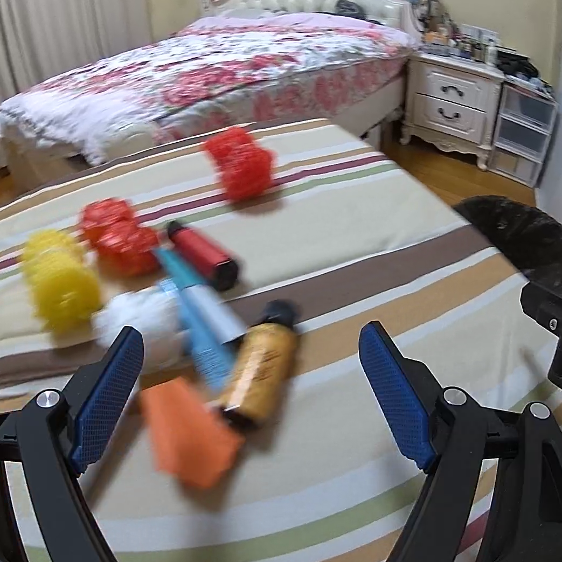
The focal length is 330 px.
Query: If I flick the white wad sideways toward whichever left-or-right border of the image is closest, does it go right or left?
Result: left
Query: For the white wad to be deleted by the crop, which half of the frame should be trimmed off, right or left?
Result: left
